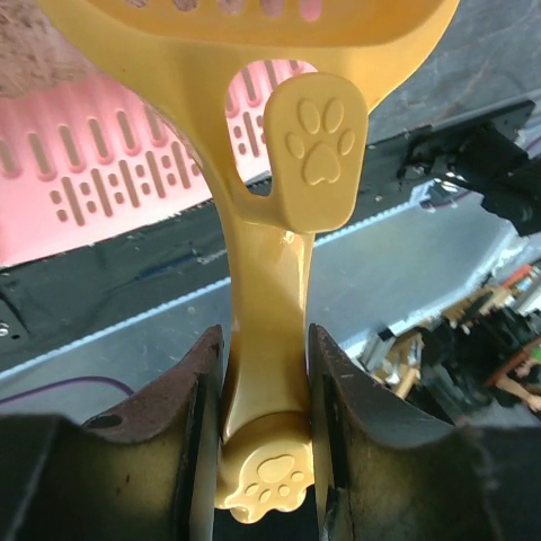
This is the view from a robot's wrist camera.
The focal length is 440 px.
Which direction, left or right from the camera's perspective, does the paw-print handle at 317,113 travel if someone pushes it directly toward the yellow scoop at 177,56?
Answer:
Left.
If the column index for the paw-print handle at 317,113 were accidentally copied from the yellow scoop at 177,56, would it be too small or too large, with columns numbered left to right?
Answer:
Too small.
